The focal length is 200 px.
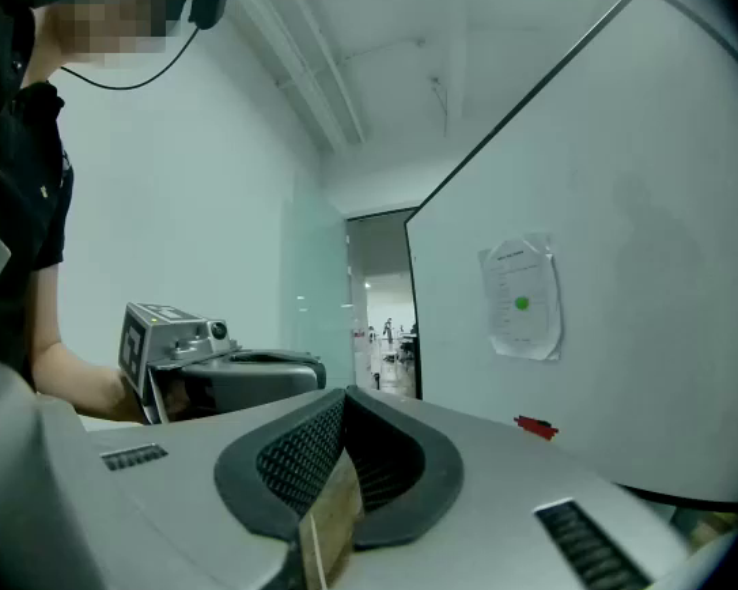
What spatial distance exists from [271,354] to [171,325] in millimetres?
89

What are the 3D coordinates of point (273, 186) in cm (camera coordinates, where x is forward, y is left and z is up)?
(129.1, 69.1, 79.4)

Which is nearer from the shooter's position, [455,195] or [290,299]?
[455,195]

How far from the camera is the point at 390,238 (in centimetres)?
269.2

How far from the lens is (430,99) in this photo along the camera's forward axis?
1.682m

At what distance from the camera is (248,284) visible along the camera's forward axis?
102.1cm

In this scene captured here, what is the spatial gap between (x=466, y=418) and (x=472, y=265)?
590 mm

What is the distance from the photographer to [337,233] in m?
1.974

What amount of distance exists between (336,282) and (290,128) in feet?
5.277

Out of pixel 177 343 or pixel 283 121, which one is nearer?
pixel 177 343

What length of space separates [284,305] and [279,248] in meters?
0.397

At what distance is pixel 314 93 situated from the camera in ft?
4.607

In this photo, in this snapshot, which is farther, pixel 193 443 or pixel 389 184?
pixel 389 184

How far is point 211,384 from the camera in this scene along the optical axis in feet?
0.339

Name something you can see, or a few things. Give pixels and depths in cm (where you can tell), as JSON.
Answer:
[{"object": "paper", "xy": [521, 298], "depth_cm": 43.3}, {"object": "whiteboard", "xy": [648, 208]}]

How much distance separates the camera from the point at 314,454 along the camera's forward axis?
76 millimetres

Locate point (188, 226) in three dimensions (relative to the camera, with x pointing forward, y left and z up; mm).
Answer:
(698, 818, 305)

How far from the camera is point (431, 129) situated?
191.5 centimetres
